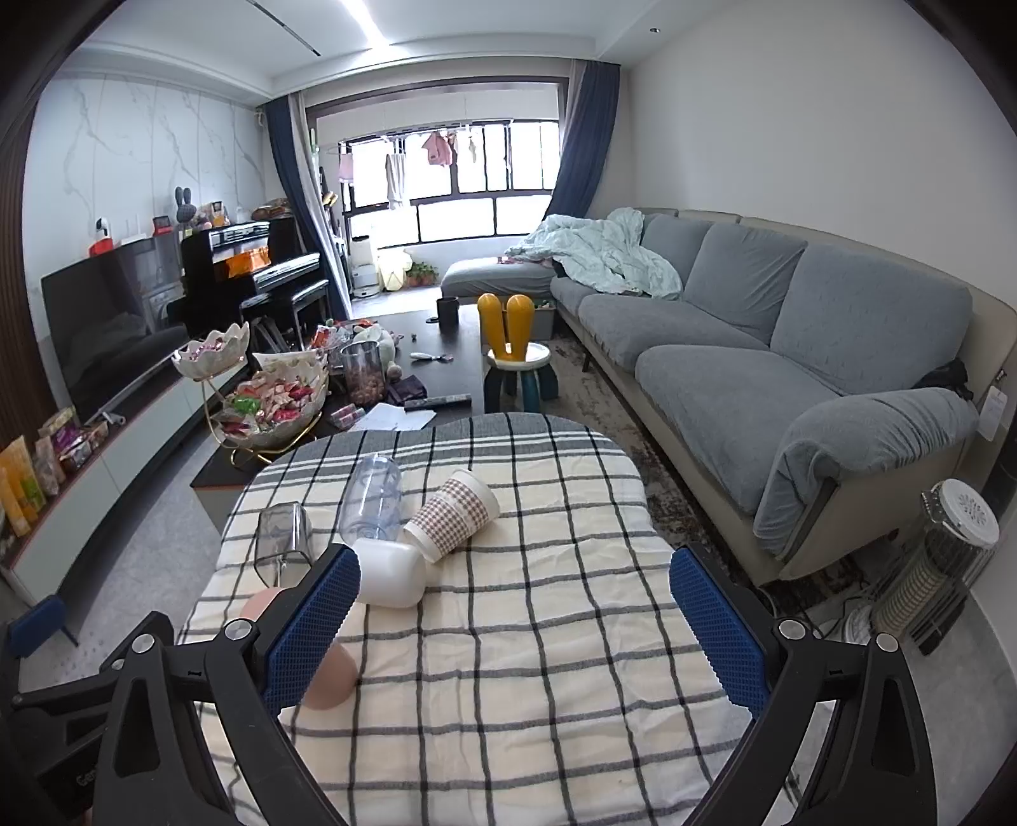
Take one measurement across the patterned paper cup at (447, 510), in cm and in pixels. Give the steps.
Actual size ≈ 6.0 cm
Opposite edges: (434, 493), (468, 538)
Apparent size = √((468 − 434)² + (538 − 493)²) = 56 px
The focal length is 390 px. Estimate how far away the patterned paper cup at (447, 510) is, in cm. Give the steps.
Depth = focal length × actual size / apparent size = 390 × 6.0 / 56 = 41.8 cm
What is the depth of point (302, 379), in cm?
82.9
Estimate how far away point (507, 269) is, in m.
2.42
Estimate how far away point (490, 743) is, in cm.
23.7
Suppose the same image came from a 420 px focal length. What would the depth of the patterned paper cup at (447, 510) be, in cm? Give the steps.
Depth = focal length × actual size / apparent size = 420 × 6.0 / 56 = 45.0 cm
